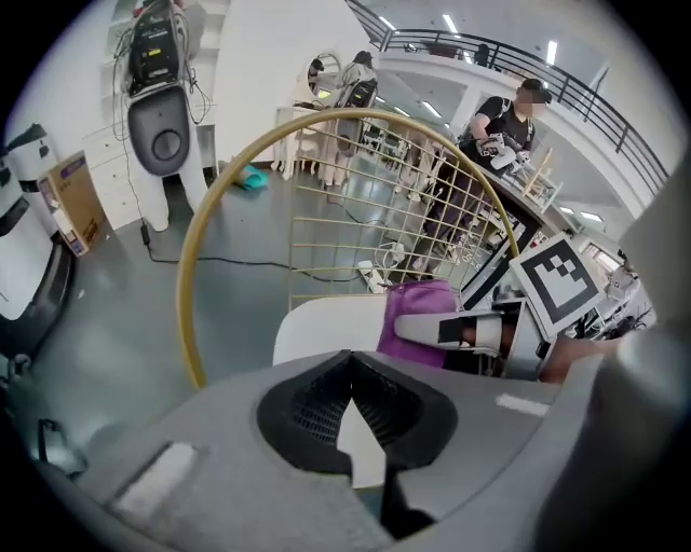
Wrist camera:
Prompt: Find any cloth and give the pixel.
Response: [416, 303]

